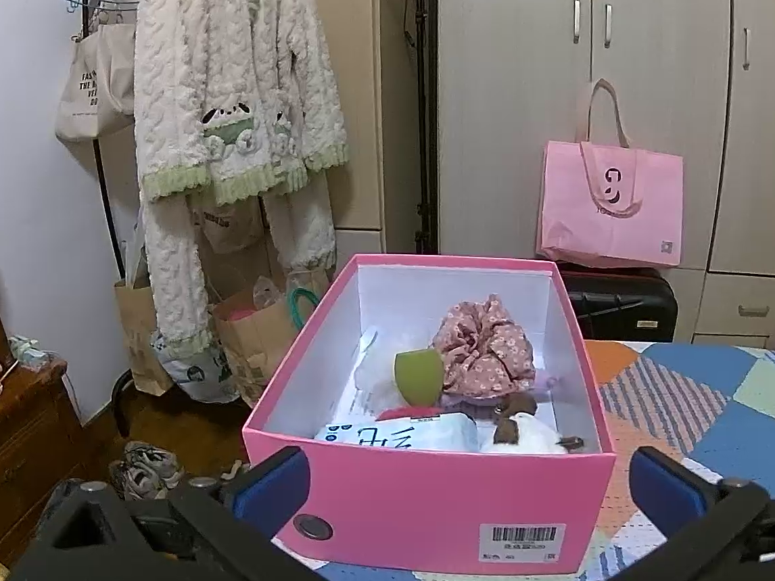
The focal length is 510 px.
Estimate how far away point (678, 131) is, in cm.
104.2
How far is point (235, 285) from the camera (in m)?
1.395
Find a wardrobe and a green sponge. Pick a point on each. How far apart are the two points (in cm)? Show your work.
Wardrobe: at (712, 21), depth ≈ 90.4 cm
Green sponge: at (418, 369), depth ≈ 40.1 cm
Offset across the image ≈ 97.6 cm
Depth offset = 90.4 - 40.1 = 50.3 cm
Straight-line distance = √(offset across the image² + depth offset²) = √(97.6² + 50.3²) = 109.8 cm
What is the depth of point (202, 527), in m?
0.073
